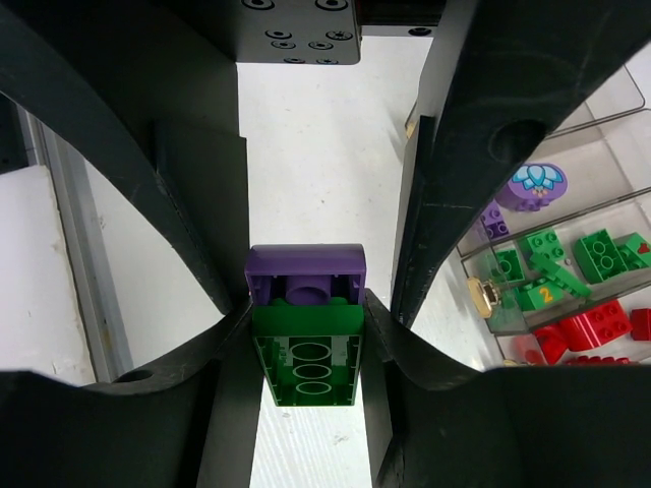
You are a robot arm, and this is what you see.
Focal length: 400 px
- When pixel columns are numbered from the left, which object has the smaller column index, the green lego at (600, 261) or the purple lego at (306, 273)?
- the purple lego
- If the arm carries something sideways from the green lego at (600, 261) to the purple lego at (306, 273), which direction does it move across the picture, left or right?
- left
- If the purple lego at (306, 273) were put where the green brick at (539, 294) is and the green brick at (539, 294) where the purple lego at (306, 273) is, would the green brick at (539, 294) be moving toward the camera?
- yes
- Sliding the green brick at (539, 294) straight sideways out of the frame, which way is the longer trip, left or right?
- left
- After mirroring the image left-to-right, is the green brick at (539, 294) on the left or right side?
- left
